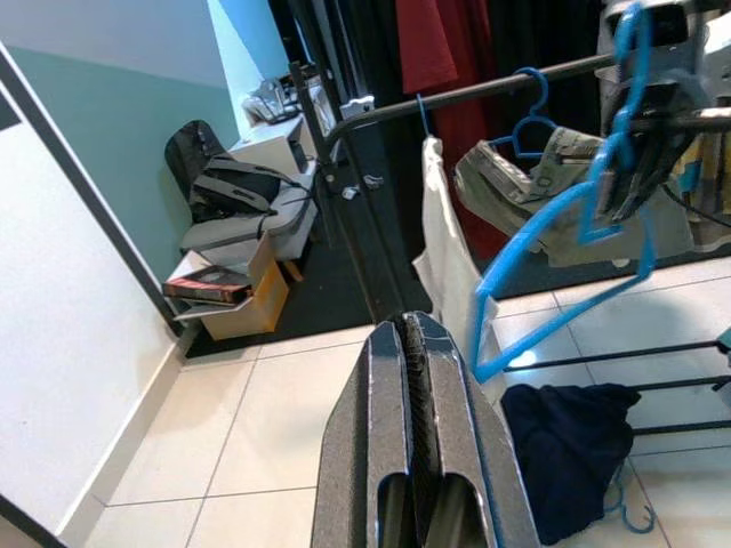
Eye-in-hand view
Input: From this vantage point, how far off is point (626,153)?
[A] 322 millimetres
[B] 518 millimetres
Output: A
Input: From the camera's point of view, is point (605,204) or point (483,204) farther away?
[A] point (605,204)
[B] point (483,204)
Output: B
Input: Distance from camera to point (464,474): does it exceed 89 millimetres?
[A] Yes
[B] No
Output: B
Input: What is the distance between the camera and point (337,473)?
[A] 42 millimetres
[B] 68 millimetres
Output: B
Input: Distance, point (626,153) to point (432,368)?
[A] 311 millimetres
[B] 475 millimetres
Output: A
